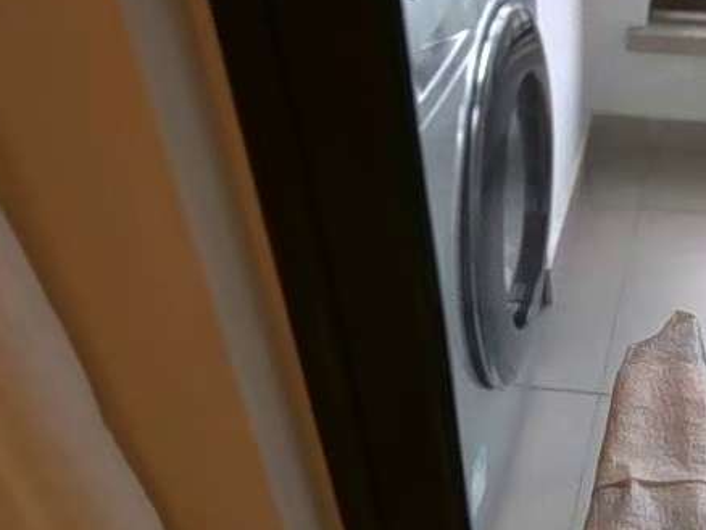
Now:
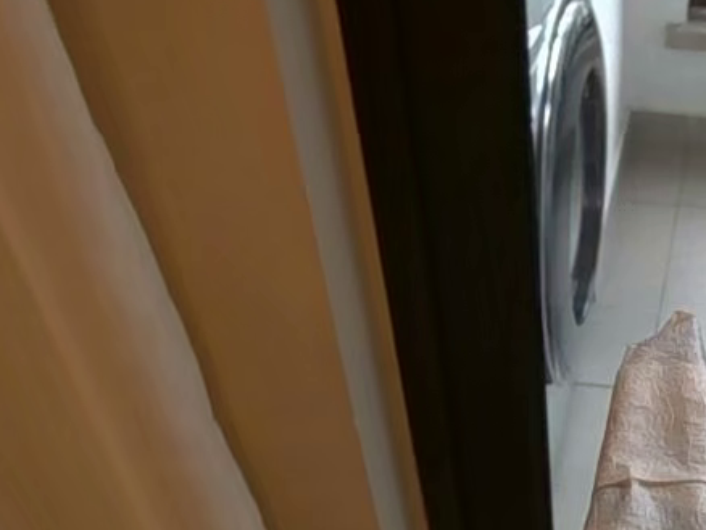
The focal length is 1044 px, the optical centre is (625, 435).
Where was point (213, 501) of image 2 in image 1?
[104, 505]
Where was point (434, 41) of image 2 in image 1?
[312, 40]
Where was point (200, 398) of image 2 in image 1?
[85, 401]
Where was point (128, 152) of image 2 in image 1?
[1, 153]
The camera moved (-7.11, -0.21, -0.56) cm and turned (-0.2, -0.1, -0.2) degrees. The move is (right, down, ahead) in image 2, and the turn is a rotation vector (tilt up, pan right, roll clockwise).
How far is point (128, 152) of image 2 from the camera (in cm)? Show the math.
Same point in image 1: (1, 153)
Lens distortion: too large to triangulate
Depth by eye ~ 59.7 cm
